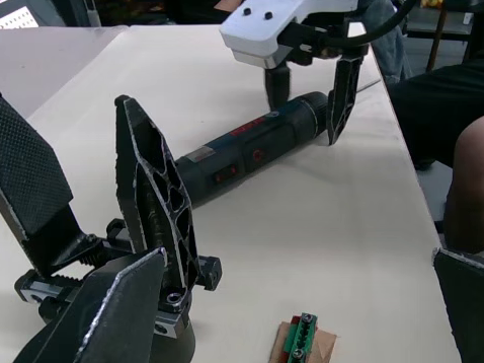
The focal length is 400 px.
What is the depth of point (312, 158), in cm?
34.4
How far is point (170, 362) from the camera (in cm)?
18.7
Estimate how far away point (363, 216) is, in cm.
28.6
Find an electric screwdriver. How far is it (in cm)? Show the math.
Location: (225, 160)
Edge pixels: (245, 124), (266, 163)
Span in pixels = sqrt((266 - 245)^2 + (163 - 124)^2) = 44 px
Actual span ≈ 3.4 cm
Distance = focal length * actual span / span in pixels = 400 * 3.4 / 44 = 30.9 cm
